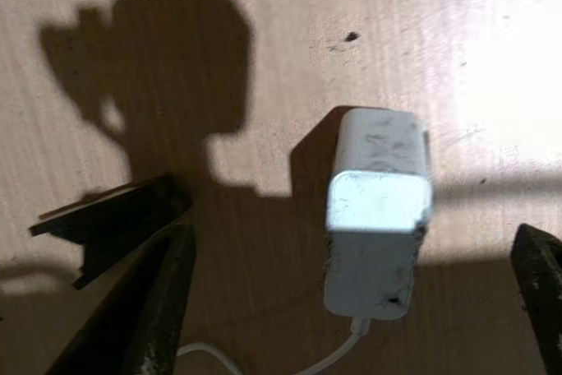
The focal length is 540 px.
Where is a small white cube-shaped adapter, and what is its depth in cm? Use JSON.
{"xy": [380, 192], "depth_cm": 15.6}
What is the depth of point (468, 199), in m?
0.214
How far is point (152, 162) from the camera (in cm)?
23.1
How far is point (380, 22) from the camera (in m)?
0.200
